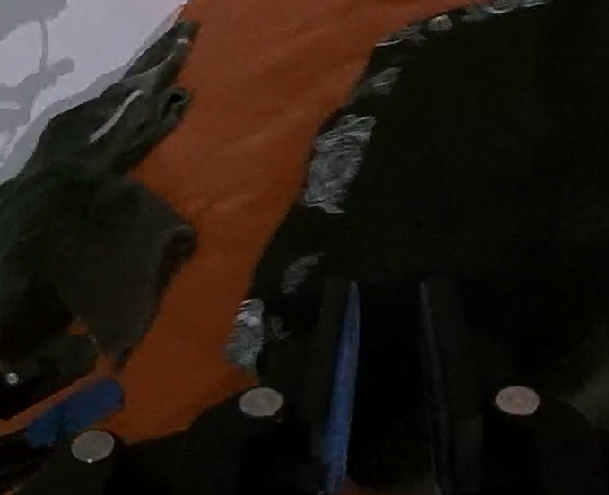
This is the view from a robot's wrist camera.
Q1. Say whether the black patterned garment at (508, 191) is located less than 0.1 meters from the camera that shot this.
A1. No

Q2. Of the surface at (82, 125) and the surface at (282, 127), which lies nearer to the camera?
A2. surface at (282, 127)

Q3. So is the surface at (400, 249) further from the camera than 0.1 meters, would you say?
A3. Yes

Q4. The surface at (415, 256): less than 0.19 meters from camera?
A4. No

